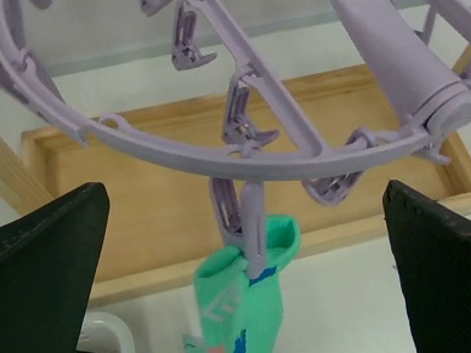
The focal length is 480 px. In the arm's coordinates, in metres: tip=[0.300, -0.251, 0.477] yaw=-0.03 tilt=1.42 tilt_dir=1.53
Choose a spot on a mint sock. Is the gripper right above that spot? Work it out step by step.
Mint sock: pixel (240, 308)
Spot straight below the gripper: (236, 273)
Error right in the picture ≈ 0.002 m
Error up in the picture ≈ -0.013 m
Picture right, in the arm's axes = (cos(yaw), sin(yaw)) = (cos(-0.03), sin(-0.03)) = (1.000, -0.030)
Picture up, in the arm's axes = (-sin(yaw), cos(yaw)) = (0.030, 1.000)
Move = error right × picture right + error up × picture up = 0.002 × (1.000, -0.030) + (-0.013) × (0.030, 1.000) = (0.002, -0.013) m
New position = tip + move = (0.300, -0.251) + (0.002, -0.013) = (0.302, -0.264) m
Length of the move = √(0.002² + (-0.013)²) = 0.013 m
Lined up (within 0.02 m)? 0.013 < 0.02, so yes
